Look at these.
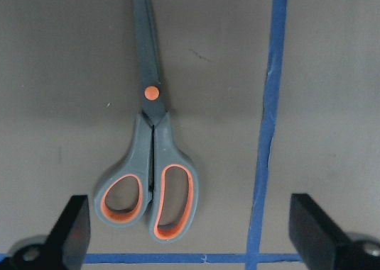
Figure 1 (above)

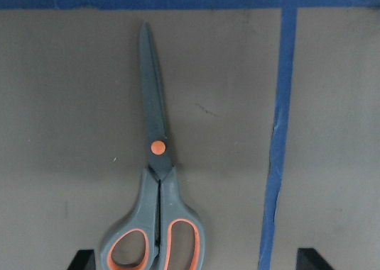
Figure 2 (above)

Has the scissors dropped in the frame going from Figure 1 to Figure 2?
yes
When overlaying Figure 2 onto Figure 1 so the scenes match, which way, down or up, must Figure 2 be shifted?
up
